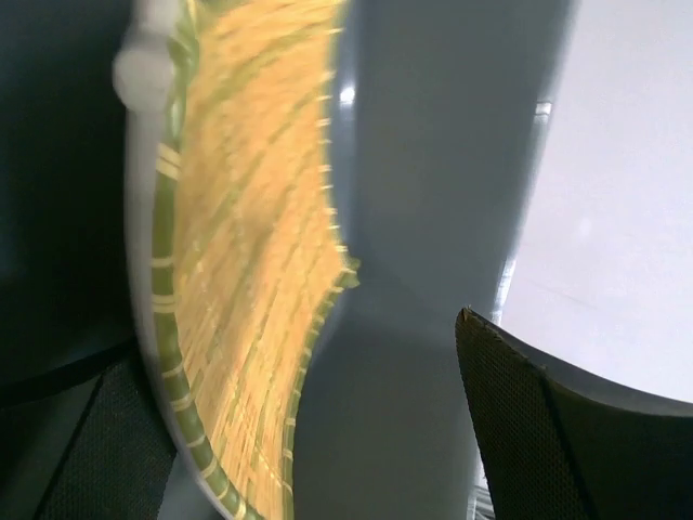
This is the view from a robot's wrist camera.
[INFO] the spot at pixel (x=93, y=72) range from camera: 4.6 in.
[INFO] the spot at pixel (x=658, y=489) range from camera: 2.1 in.
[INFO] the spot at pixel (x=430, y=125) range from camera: 11.9 in.
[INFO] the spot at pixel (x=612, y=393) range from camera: 2.9 in.
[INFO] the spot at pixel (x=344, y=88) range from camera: 11.4 in.
